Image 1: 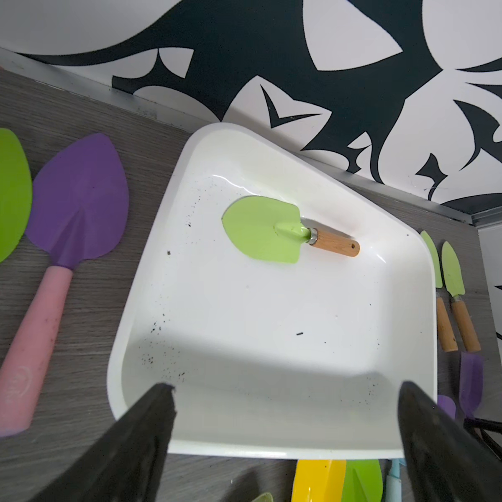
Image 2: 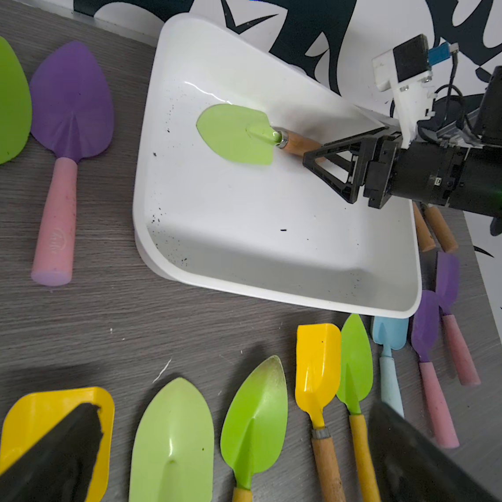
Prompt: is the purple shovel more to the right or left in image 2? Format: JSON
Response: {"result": "left"}

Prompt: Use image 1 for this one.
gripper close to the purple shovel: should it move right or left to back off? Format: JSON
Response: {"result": "right"}

